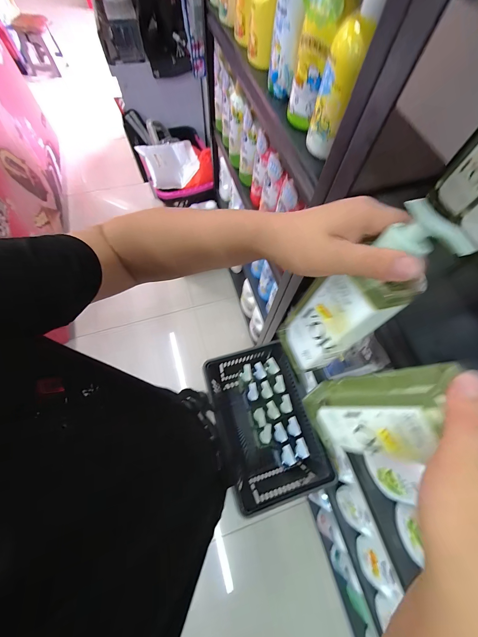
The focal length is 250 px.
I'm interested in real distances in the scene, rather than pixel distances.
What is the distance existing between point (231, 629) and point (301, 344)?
2.030 metres

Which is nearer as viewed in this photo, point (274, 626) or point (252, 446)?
point (252, 446)

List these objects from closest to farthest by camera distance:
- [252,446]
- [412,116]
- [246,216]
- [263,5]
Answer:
[246,216]
[412,116]
[263,5]
[252,446]

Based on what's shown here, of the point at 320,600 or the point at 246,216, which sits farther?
the point at 320,600

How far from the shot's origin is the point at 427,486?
0.584ft

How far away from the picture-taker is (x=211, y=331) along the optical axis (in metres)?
1.737

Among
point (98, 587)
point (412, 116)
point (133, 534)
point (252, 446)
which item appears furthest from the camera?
point (252, 446)

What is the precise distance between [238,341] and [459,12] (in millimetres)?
1553

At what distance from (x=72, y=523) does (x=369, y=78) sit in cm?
66.0

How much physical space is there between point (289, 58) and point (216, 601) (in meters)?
2.466

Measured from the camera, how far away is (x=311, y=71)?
43.5cm

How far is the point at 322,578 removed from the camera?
124.9cm

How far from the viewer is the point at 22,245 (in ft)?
0.866

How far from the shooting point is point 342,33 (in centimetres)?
36.0

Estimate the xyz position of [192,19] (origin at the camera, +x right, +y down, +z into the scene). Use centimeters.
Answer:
(-19.4, -126.7, 105.4)

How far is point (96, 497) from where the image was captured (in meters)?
0.352

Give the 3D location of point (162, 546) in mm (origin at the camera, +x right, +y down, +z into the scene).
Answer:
(-98, 296, 340)

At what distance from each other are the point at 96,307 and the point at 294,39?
167.5cm

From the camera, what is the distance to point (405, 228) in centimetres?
19.5

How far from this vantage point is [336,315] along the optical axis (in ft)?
0.823

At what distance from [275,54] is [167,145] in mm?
1225

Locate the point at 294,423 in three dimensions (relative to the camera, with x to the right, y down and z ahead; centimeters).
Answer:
(19.1, 35.3, 86.5)
